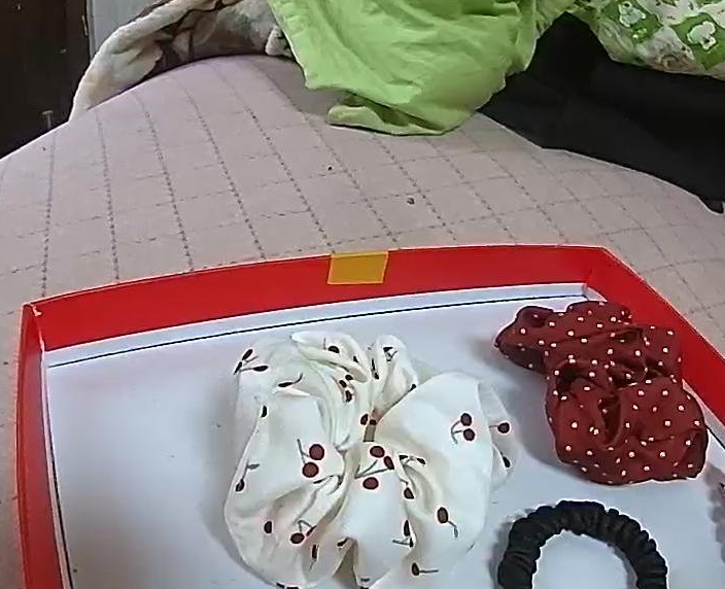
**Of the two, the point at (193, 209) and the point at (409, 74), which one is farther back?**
The point at (409, 74)

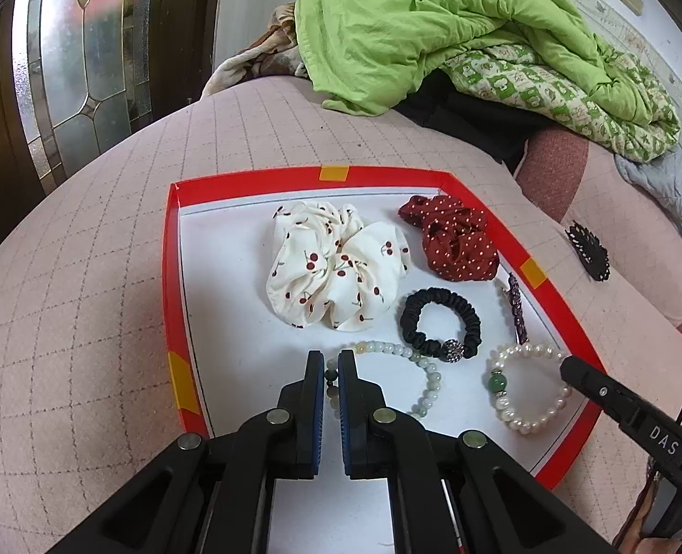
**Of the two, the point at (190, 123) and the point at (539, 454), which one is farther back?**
The point at (190, 123)

